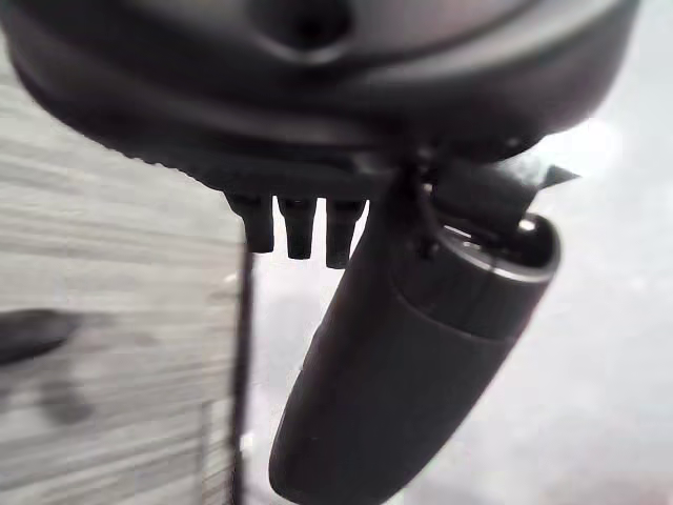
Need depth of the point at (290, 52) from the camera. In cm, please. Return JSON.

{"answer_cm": 4.5}

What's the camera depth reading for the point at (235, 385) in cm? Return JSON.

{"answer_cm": 67.7}

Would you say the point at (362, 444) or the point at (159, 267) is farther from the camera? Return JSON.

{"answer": "point at (159, 267)"}

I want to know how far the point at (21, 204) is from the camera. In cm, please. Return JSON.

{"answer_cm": 47.0}

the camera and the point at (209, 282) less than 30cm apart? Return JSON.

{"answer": false}

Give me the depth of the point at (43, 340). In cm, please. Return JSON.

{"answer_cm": 47.1}

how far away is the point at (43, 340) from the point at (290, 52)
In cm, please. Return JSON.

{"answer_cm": 62.5}

